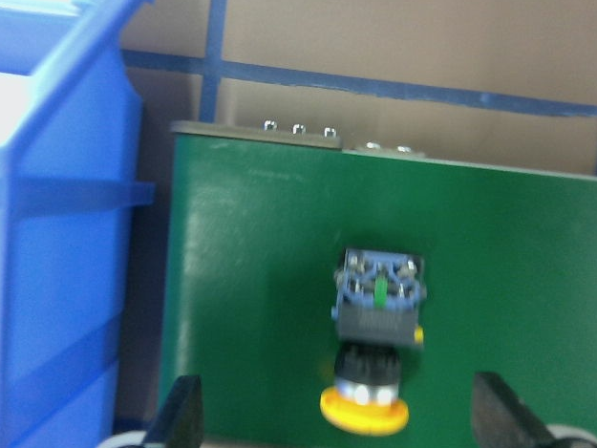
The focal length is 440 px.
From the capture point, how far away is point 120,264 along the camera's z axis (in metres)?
0.271

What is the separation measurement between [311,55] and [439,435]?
0.725 ft

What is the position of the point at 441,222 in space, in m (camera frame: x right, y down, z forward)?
(0.067, -0.001, 0.207)

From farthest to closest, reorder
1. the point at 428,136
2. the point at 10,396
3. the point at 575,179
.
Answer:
the point at 428,136 → the point at 575,179 → the point at 10,396

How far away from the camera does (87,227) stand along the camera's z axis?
0.213m

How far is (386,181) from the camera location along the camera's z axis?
20.5 cm

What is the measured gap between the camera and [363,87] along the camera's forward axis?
27.1 cm

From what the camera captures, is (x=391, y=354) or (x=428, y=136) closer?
(x=391, y=354)

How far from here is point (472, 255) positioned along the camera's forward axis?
0.682 feet

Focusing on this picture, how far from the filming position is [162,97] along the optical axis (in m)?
0.275

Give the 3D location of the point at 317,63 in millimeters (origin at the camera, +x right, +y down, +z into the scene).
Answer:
(12, -98, 270)

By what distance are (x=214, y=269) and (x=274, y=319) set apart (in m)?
0.037

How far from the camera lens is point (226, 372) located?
0.703 ft

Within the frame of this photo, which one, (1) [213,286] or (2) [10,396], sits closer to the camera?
(2) [10,396]

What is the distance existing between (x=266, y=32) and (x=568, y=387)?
25.2 cm

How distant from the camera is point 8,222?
144 mm

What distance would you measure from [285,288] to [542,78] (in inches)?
7.98

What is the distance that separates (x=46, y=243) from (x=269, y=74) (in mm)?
162

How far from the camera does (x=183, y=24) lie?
270mm

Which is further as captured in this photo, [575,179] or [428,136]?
[428,136]

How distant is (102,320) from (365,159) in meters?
0.173

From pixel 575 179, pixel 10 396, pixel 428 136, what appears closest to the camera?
pixel 10 396

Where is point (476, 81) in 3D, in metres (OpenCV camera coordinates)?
(0.108, -0.086, 0.269)
